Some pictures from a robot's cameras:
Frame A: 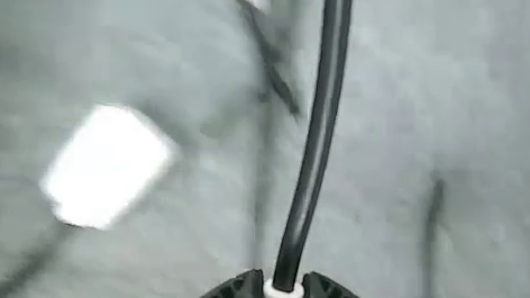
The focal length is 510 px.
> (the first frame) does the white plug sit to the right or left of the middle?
left
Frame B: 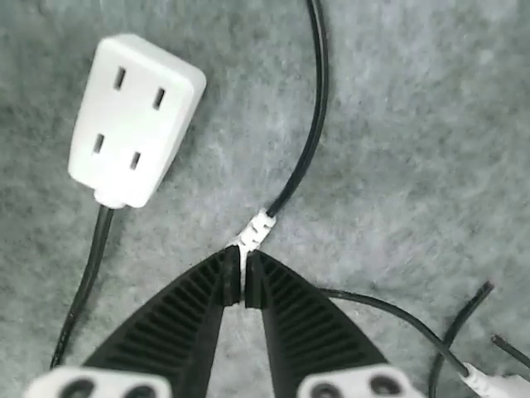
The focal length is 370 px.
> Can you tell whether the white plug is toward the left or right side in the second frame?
left
